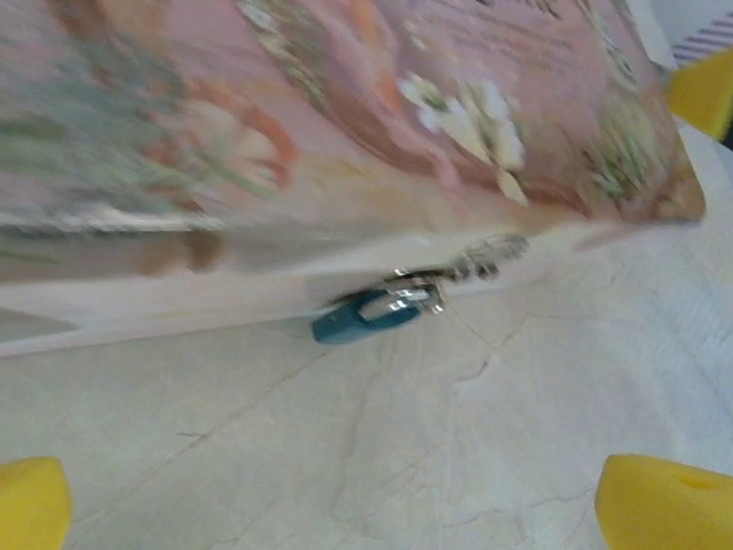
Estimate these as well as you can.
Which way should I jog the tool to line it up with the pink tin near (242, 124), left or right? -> Going by the photo, left.
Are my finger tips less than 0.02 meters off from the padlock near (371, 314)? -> nope
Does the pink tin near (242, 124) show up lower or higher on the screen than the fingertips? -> The pink tin near (242, 124) is higher in the photo.
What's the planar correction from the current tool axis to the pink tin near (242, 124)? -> You'd move 1.3 centimeters left and 6.0 centimeters up.
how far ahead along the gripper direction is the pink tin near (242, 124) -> Roughly 1.0 centimeters.
